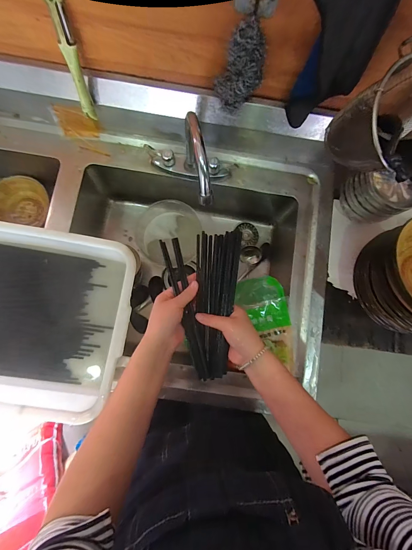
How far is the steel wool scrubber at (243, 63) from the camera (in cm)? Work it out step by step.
Edges: (259, 19), (225, 111)
True span ≈ 15.8 cm
Span in pixels = √((259 − 225)² + (111 − 19)²) = 98 px
Focal length ≈ 270 px
Distance = focal length × true span / span in pixels = 270 × 15.8 / 98 = 43.5 cm
